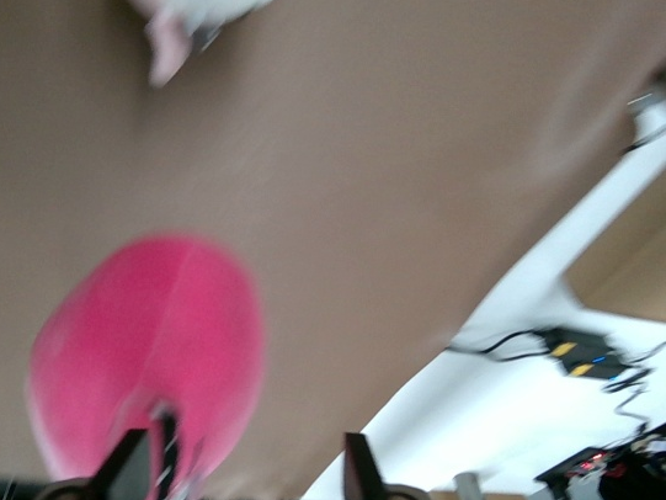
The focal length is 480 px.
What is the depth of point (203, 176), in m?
0.539
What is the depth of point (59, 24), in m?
0.418
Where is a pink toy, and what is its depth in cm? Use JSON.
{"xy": [155, 350], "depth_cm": 21.9}
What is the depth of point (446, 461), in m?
1.141
